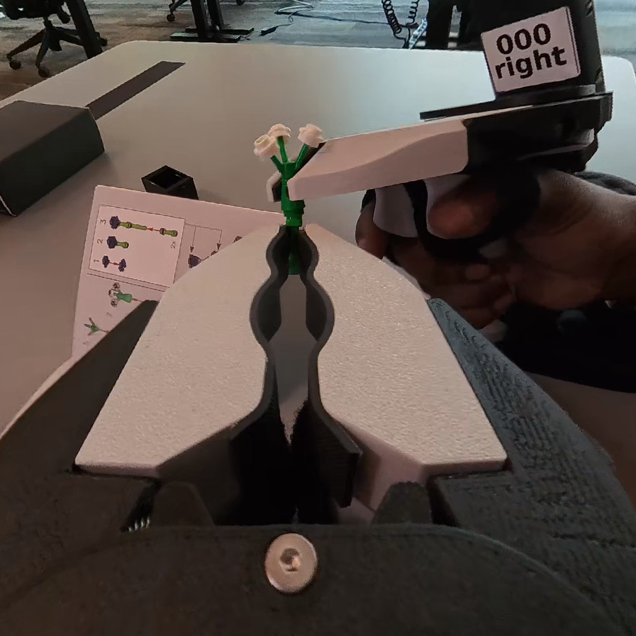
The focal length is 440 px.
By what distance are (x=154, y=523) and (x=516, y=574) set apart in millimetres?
44

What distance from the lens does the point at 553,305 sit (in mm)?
213

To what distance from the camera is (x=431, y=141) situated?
4.96 inches

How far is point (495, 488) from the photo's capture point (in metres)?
0.066

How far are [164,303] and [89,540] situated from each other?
4.7cm

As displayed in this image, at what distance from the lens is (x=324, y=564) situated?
0.176 ft

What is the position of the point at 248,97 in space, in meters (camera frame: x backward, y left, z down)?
(-0.498, 0.086, -0.271)

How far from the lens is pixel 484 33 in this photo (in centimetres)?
19.4

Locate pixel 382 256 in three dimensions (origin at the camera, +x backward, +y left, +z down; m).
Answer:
(-0.189, -0.027, -0.028)

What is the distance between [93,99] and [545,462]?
644 mm

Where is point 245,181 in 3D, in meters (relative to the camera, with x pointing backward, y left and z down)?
(-0.373, 0.066, -0.124)

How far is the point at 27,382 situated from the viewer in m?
0.247

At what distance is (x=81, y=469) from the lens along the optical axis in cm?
6.5

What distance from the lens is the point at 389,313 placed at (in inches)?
3.64

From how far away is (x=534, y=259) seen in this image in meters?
0.199
